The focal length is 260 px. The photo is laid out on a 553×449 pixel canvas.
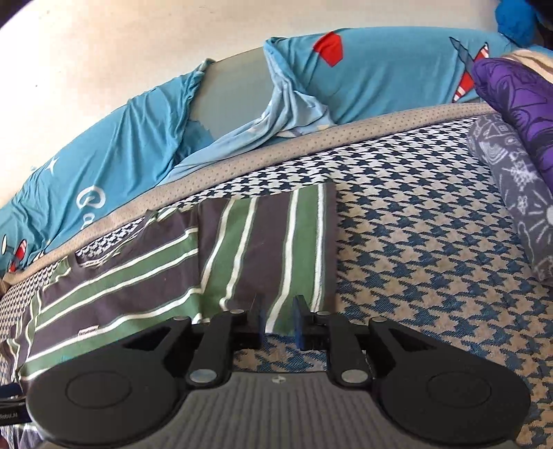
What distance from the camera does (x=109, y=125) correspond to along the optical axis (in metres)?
0.334

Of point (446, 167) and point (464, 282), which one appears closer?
point (464, 282)

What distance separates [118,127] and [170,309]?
0.317 m

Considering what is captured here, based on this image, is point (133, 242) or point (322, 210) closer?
point (322, 210)

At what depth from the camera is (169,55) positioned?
33.9cm

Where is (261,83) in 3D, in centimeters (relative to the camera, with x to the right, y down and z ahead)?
(-2.4, -23.0, 32.8)

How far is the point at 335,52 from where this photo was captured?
1.018 feet

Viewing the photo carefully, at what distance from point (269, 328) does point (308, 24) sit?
471 mm

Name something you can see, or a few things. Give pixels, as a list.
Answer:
- purple cloth (512, 100)
- grey patterned cloth (508, 193)

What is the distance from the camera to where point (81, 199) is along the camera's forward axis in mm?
378

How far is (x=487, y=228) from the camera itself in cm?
18.2

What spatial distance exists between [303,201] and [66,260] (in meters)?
0.394

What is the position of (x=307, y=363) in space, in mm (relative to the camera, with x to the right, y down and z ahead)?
(20, 86, 163)

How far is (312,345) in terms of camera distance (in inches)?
3.53

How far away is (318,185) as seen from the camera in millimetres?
274

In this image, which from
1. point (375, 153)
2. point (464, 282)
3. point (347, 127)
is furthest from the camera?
point (347, 127)

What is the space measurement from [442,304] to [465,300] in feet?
0.066

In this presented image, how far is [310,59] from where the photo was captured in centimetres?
31.4
